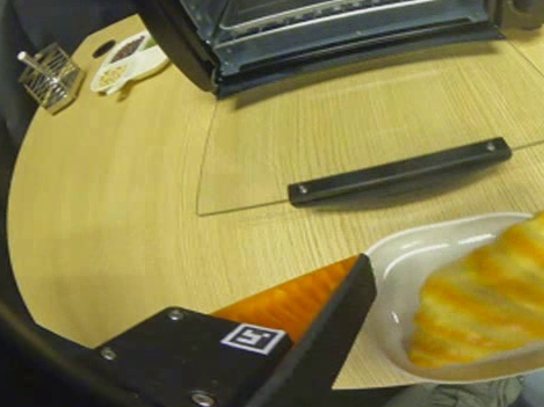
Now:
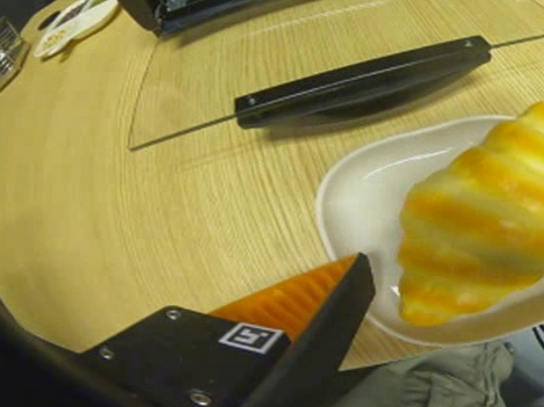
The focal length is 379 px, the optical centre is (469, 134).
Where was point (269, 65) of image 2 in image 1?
[317, 142]
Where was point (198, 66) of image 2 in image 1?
[253, 134]
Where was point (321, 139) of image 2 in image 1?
[361, 214]
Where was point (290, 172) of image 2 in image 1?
[333, 239]
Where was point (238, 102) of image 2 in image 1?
[290, 188]
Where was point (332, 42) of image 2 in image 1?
[374, 122]
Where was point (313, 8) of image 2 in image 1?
[358, 83]
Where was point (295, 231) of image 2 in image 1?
hidden
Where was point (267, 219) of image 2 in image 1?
hidden
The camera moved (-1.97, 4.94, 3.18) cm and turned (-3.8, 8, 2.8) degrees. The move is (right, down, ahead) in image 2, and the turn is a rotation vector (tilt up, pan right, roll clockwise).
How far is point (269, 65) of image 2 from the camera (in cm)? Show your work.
Same point in image 1: (317, 142)
Lens distortion: too large to triangulate
Estimated depth ≈ 23.6 cm
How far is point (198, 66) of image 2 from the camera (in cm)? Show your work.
Same point in image 1: (253, 134)
Lens distortion: too large to triangulate
Estimated depth ≈ 23.3 cm
